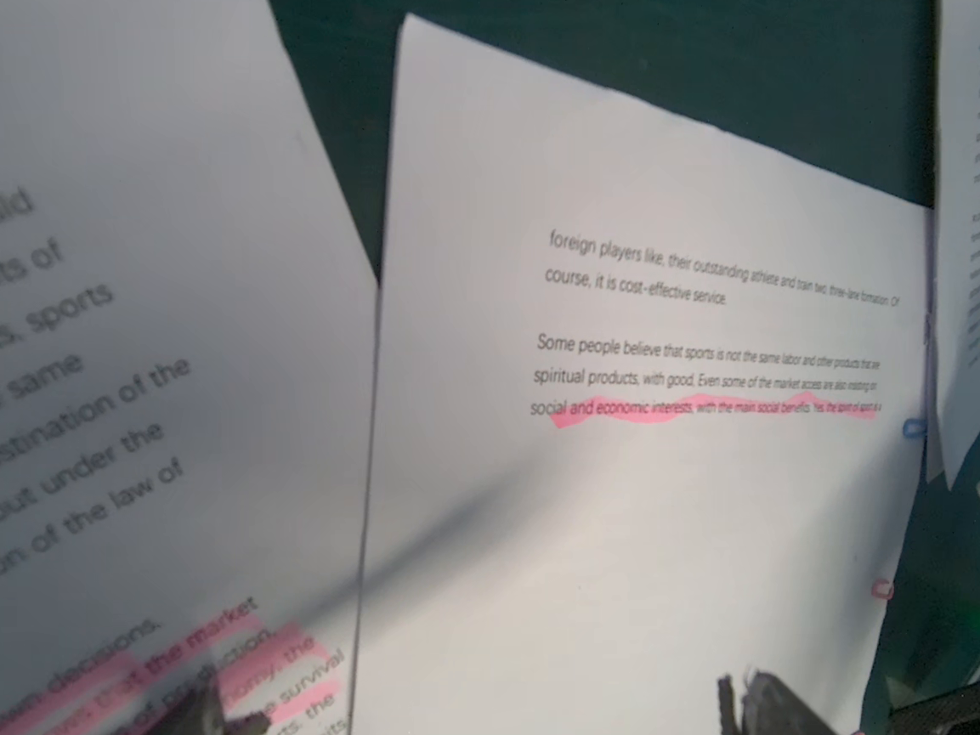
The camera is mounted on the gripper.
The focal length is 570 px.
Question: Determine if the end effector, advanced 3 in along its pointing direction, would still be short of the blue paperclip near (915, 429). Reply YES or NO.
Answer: YES.

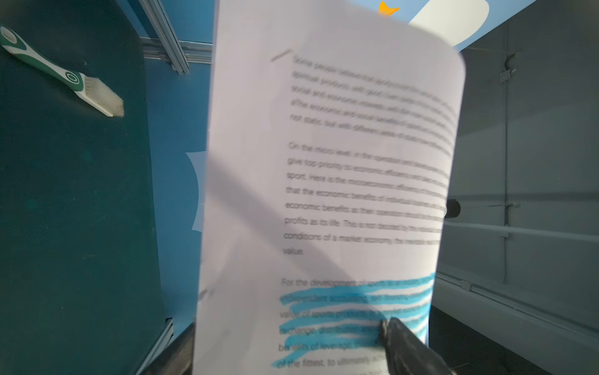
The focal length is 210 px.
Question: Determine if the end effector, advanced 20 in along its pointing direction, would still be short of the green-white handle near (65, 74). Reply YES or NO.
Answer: NO.

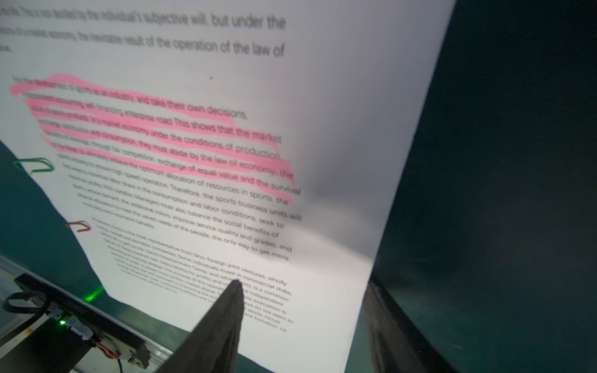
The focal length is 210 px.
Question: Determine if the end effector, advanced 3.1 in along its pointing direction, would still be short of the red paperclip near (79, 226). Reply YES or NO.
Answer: NO.

